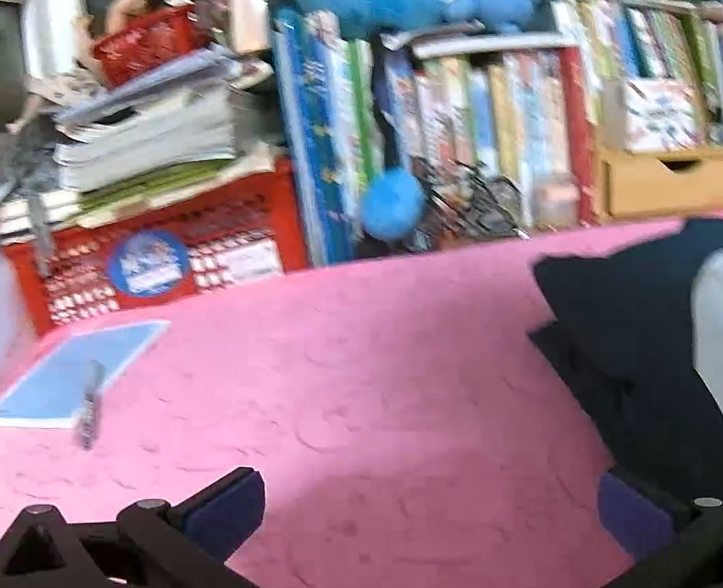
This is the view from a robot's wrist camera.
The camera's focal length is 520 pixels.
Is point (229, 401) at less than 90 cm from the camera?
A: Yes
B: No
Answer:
A
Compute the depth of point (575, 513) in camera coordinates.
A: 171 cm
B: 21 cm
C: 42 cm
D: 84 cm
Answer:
B
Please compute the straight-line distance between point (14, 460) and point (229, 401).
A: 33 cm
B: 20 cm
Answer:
B
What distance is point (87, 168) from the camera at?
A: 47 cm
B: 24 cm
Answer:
A
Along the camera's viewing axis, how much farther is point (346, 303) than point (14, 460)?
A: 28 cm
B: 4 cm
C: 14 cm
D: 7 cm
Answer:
C
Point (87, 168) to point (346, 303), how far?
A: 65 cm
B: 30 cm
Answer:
B
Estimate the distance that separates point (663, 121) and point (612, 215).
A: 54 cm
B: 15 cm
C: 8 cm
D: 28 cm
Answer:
B
